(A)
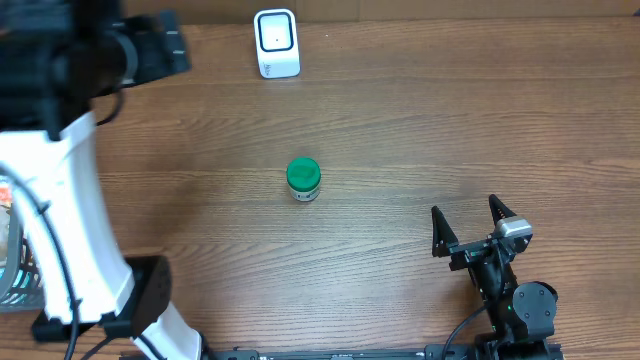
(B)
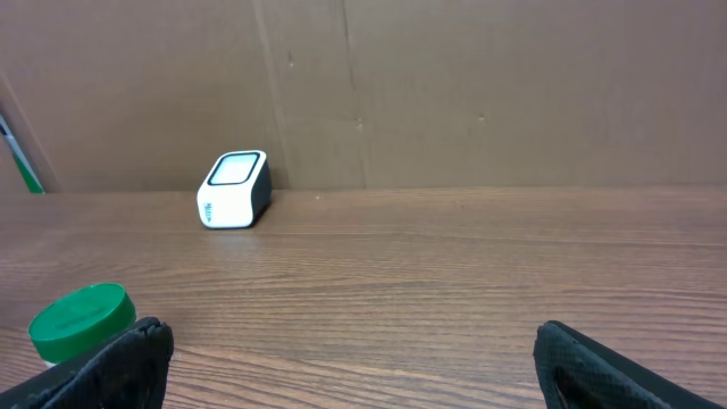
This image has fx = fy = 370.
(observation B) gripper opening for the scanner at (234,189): 11.7cm.
